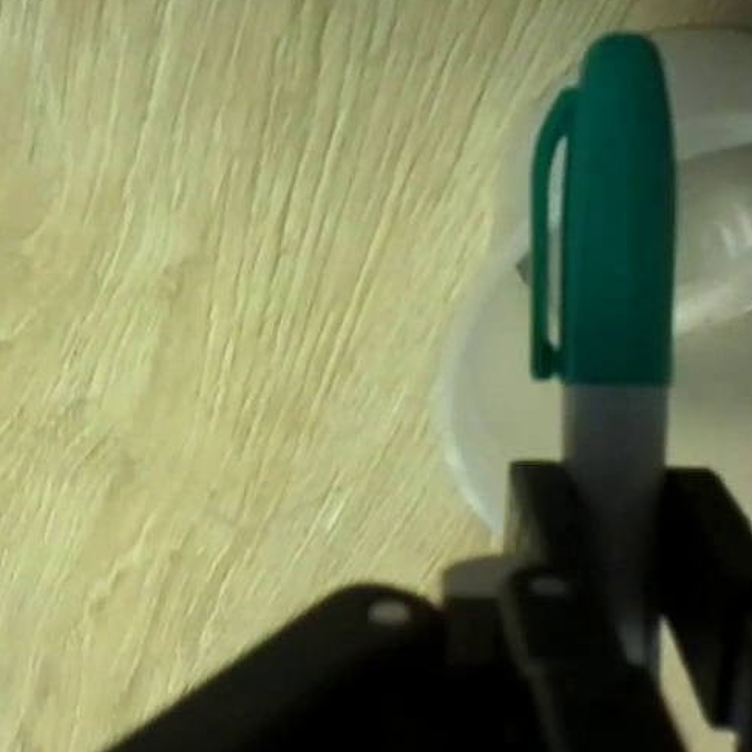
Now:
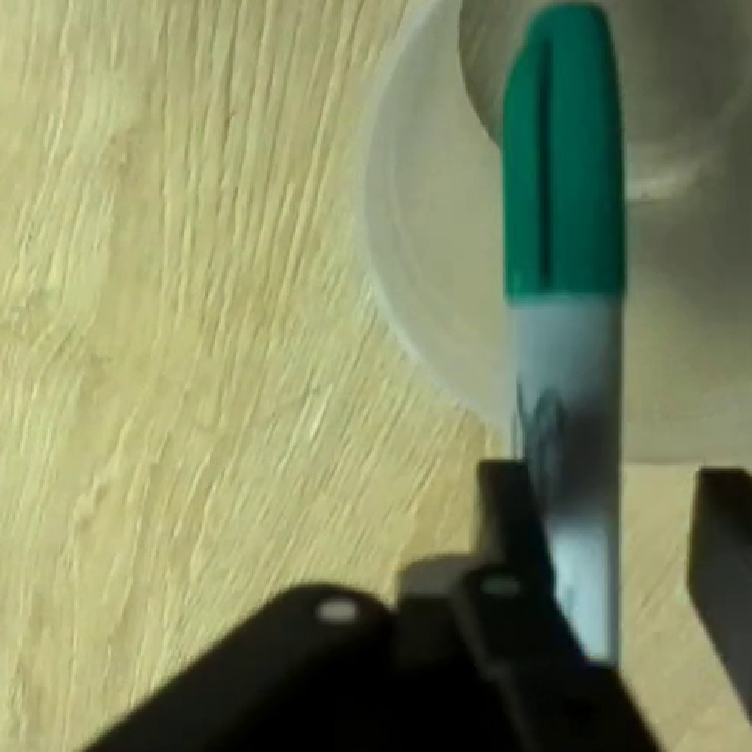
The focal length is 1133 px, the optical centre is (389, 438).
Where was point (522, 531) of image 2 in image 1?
on the gripper
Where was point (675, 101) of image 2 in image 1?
[691, 254]
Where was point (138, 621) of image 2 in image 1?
[144, 691]
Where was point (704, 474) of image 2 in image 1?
moved
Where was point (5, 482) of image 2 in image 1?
[26, 567]
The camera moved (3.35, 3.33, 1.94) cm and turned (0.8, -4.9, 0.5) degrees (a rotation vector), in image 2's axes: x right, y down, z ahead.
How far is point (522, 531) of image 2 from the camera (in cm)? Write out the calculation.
Match in image 1: it moves with the camera, so can't triangulate
Depth ≈ 14.3 cm
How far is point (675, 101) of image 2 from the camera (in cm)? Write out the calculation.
Match in image 1: (691, 254)
Lens distortion: small
Corrected for the turn = (691, 254) rotated by (-0.8, 4.9, -0.5) degrees = (795, 262)
Shift in y = 262 - 101 = 161 px
Pixels from centre = 262 - 438 = -176 px
Depth = (focal length · move down - pixels from centre · move ahead) / shift = (1133 · 3.33 - (-176) · 1.94) / 161 = (3772.89 - (-341.44)) / 161 = 4114.33 / 161 = 25.6 cm
